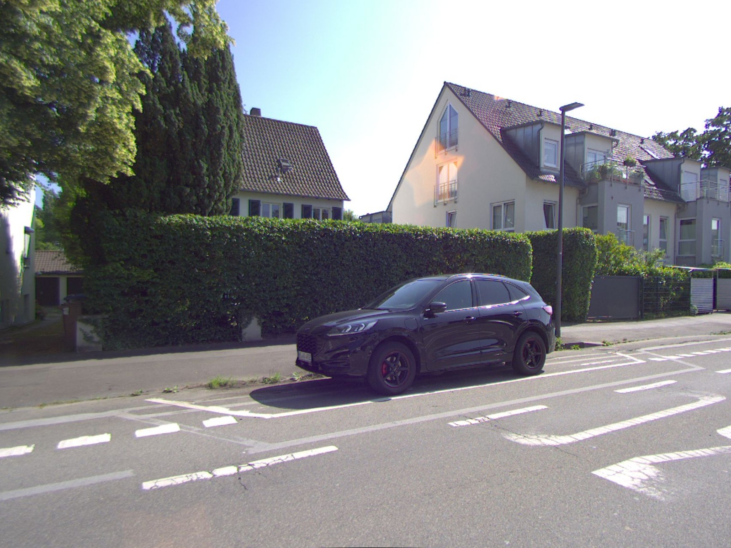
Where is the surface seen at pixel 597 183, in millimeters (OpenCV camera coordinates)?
(11528, -4333, 22128)

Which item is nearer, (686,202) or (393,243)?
(393,243)

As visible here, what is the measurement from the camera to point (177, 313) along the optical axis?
9393 mm

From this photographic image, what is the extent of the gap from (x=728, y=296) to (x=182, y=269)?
25.4m

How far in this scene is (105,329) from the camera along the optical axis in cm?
891

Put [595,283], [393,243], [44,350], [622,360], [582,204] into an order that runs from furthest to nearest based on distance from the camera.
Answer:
1. [582,204]
2. [595,283]
3. [393,243]
4. [44,350]
5. [622,360]

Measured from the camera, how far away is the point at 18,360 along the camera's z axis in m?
7.67

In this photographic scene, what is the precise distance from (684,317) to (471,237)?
10.1m

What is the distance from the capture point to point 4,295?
54.2 ft

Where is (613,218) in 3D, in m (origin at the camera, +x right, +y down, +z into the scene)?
(12.57, -2.73, 22.52)

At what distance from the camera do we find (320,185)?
25.9 m

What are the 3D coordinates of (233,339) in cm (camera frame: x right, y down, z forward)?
(-291, 138, 996)

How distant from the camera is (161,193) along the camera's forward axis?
934 centimetres

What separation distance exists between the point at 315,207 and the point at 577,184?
15437 mm

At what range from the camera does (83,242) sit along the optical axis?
1024cm

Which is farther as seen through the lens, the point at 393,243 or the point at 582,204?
the point at 582,204

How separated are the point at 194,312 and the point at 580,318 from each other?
12.8 metres

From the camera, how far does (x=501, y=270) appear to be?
45.2 ft

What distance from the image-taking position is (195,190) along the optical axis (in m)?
9.62

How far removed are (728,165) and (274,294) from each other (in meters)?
35.1

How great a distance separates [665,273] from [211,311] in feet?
61.6

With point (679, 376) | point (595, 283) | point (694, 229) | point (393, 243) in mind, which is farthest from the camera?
point (694, 229)

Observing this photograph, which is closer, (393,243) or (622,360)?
(622,360)
